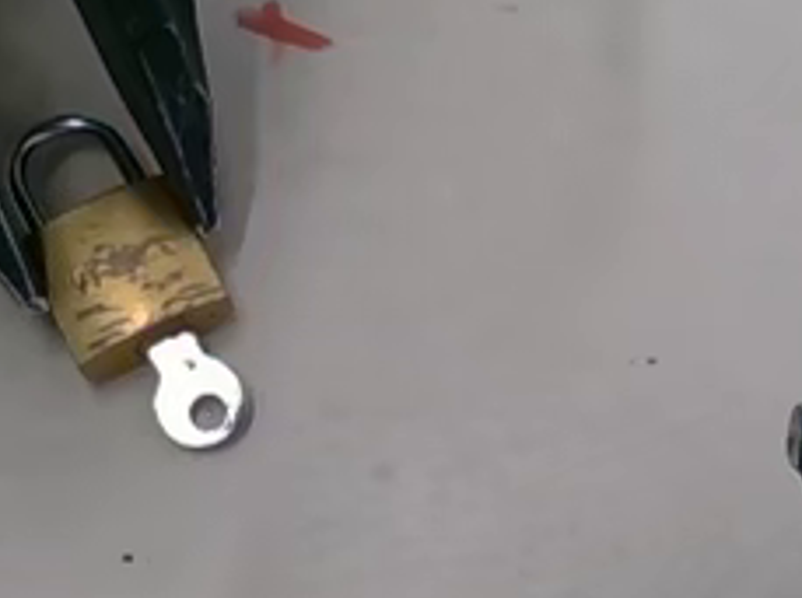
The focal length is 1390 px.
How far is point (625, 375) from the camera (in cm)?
18.3
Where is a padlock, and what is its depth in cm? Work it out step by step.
Location: (134, 285)
Edges: (58, 320), (202, 248)
Span in the image = √((202 − 58)² + (320 − 248)²) = 161 px
Actual span ≈ 2.2 cm
Distance from the camera = focal length × actual span ÷ span in the image = 1390 × 2.2 ÷ 161 = 19.0 cm
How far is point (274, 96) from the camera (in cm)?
20.3
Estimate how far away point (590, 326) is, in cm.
18.6
